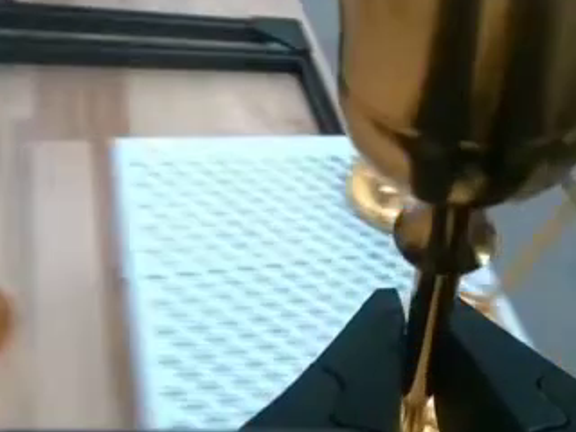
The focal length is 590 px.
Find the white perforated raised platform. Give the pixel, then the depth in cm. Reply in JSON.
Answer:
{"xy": [234, 265], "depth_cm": 32.8}

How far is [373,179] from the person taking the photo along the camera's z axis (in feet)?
1.24

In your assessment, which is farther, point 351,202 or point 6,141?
point 6,141

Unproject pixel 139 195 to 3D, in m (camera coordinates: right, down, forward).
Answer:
(-0.083, -0.012, 0.345)

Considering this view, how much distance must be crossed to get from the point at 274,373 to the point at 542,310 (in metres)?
1.58

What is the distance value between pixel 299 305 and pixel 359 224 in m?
0.07

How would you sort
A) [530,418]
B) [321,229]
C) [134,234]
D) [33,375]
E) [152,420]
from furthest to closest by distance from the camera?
[33,375] > [321,229] > [134,234] > [152,420] > [530,418]

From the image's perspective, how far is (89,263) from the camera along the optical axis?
0.47 m

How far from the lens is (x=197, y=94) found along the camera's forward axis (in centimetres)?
61.8

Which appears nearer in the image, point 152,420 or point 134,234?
point 152,420

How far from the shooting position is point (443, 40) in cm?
5.9

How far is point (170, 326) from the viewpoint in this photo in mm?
297

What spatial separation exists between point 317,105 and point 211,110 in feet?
0.38

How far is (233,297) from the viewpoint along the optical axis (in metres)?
0.32

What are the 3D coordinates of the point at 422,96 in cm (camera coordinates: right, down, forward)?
(1.5, -1.4, 6.5)

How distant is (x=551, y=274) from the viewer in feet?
5.76

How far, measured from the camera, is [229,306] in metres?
0.31

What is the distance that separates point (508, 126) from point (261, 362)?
0.25m
